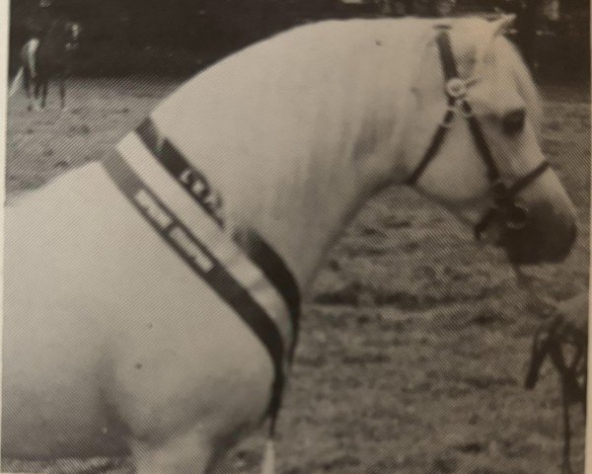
What depth does the camera see the striped sash at 210,243 at? [feet] Round it. Number only.
9
